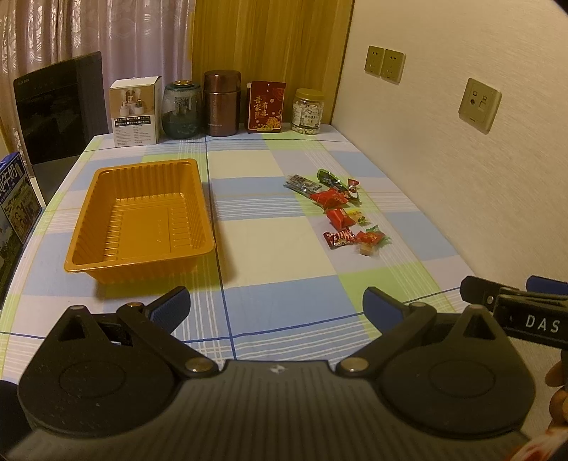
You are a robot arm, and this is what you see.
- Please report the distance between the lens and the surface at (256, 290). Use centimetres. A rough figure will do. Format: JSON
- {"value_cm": 37}
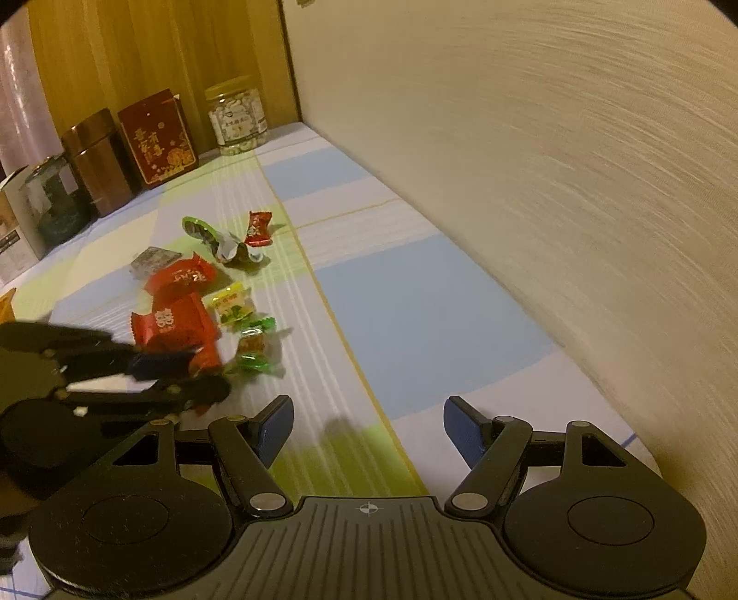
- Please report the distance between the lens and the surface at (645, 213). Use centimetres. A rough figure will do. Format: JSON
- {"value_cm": 11}
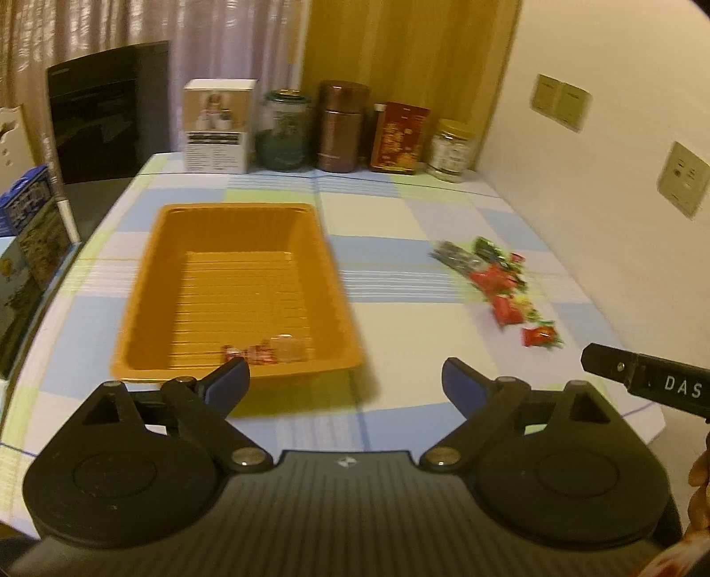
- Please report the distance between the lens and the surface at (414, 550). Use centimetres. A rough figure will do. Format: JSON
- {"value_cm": 4}
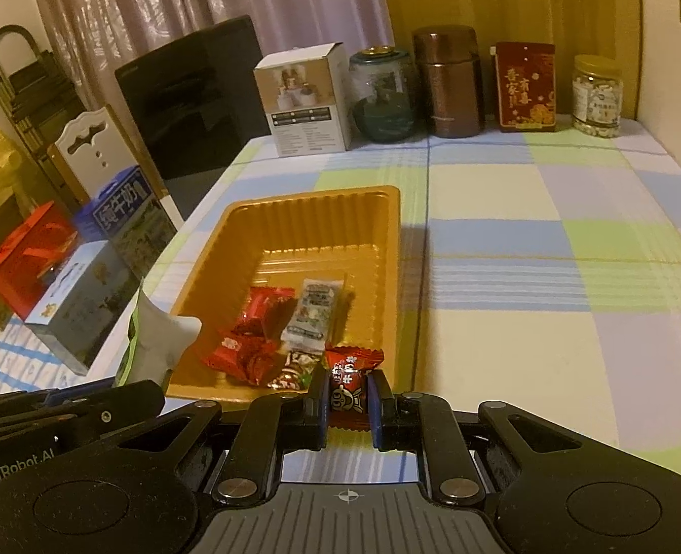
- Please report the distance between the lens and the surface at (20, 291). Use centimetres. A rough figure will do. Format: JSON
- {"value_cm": 84}
